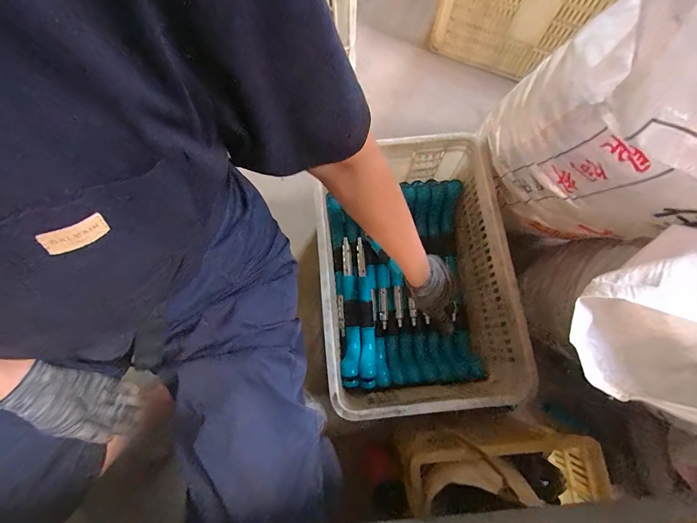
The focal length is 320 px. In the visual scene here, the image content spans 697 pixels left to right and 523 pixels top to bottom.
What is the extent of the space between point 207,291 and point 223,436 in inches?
6.37

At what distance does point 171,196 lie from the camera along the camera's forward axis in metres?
0.208

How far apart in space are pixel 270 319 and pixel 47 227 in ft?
0.922

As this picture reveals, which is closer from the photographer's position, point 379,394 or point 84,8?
point 84,8

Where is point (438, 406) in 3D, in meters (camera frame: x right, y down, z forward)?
(0.151, 0.243, 0.540)

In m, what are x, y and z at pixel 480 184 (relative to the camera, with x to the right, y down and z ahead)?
(0.276, -0.160, 0.672)

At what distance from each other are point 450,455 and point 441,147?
0.587 meters

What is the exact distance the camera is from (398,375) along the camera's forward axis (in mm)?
738

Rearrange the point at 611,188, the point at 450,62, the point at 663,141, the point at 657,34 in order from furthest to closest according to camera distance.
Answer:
1. the point at 450,62
2. the point at 611,188
3. the point at 663,141
4. the point at 657,34

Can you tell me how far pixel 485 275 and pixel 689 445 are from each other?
19.21 inches

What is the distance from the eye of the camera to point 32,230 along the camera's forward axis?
6.53 inches

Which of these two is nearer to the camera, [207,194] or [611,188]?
[207,194]

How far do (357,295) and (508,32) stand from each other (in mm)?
877

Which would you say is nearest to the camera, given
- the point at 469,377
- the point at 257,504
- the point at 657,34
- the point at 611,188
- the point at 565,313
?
the point at 657,34

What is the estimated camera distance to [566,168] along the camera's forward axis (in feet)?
1.349

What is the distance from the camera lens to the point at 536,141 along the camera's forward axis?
17.24 inches

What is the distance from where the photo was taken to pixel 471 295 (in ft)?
2.570

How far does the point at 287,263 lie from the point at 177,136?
0.299 metres

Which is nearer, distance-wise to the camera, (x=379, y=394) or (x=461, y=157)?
(x=379, y=394)

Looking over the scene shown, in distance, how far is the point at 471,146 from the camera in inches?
26.63

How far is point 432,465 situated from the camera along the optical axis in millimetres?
521

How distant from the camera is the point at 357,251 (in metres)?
0.796

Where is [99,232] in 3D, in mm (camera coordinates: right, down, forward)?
(-144, -17, 187)
